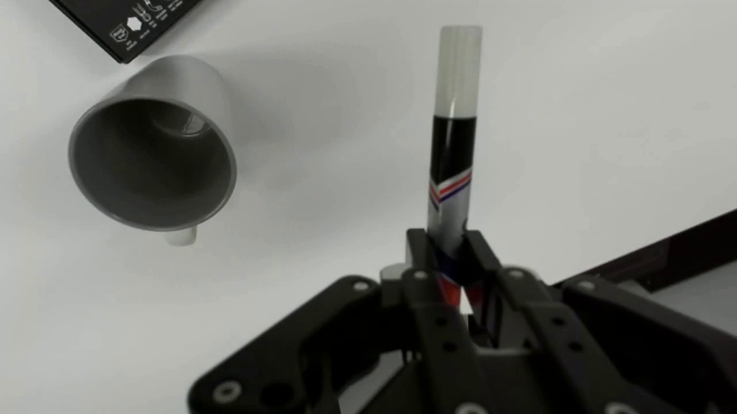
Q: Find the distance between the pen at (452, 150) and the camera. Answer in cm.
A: The range from the camera to the pen at (452, 150) is 14.5 centimeters.
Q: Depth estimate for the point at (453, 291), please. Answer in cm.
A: Seen from the camera, the point at (453, 291) lies at a depth of 16.2 centimeters.
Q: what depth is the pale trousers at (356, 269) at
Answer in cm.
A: The camera can't see the pale trousers from here.
